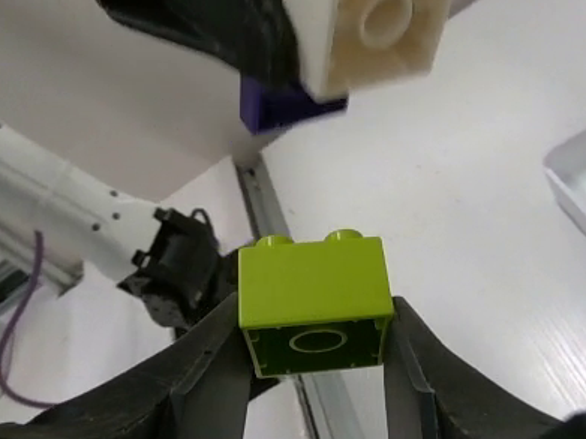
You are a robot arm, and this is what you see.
Operator: Please tell me the depth of the spot at (159, 382) as seen from the camera. Give it in mm.
Robot: Close to 90 mm.
Operator: Which one is less deep in the scene, the spot at (162, 330) or the spot at (146, 369)?
Robot: The spot at (146, 369) is nearer.
Operator: How much farther off is the spot at (162, 186) than the spot at (364, 280), in mm?
Robot: About 714 mm further away.
Operator: The spot at (158, 56) is how far from the camera, in mm?
Robot: I'd estimate 739 mm.
Operator: Say the depth of the spot at (105, 306). Give it in mm.
Robot: 790 mm from the camera.
Operator: Taking depth into account, what's the distance between the spot at (105, 306) and the spot at (158, 56), in mm?
Robot: It comes to 328 mm.
